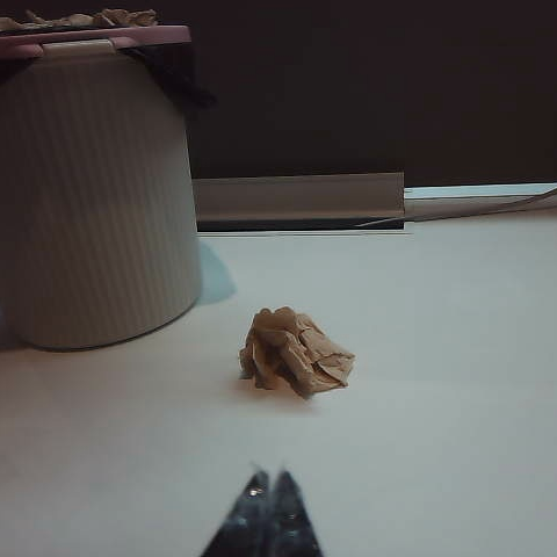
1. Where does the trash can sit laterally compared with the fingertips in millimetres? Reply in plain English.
About 192 millimeters to the left, I think.
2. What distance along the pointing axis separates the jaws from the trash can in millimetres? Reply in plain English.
322 millimeters from the fingertips.
